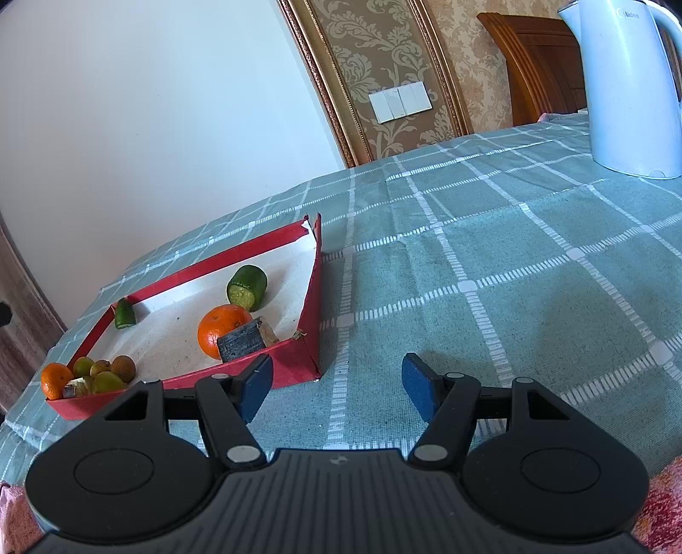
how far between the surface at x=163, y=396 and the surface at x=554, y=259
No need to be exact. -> ~239 millimetres
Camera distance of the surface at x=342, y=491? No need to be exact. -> ~47 millimetres
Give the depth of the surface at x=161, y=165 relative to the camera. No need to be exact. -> ~795 millimetres
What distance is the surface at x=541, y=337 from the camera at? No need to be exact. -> ~147 millimetres
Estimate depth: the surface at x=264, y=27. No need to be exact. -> ~679 millimetres
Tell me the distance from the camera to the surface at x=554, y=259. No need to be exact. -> ~190 millimetres
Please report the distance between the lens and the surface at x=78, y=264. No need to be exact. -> ~843 millimetres
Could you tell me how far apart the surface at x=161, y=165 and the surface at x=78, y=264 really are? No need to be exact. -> ~482 millimetres
